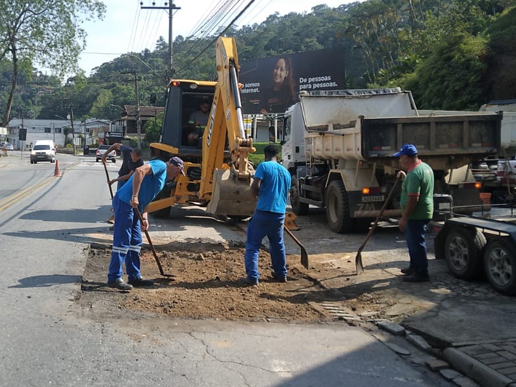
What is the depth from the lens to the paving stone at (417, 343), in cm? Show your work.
Opposite edges: (405, 332), (432, 351)
Real size parallel to the image plane ≈ 29.2 cm
Apparent size = √((432 − 405)² + (351 − 332)²) = 33 px
Focal length ≈ 620 px
Distance = focal length × real size / apparent size = 620 × 29.2 / 33 = 548.6 cm
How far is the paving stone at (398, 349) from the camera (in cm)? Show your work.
Opposite edges: (382, 342), (410, 355)
Real size parallel to the image plane ≈ 26.0 cm
Apparent size = √((410 − 382)² + (355 − 342)²) = 31 px
Distance = focal length × real size / apparent size = 620 × 26.0 / 31 = 520.0 cm
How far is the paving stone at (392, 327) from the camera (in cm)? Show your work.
Opposite edges: (376, 322), (405, 333)
Real size parallel to the image plane ≈ 30.0 cm
Apparent size = √((405 − 376)² + (333 − 322)²) = 31 px
Distance = focal length × real size / apparent size = 620 × 30.0 / 31 = 600.0 cm
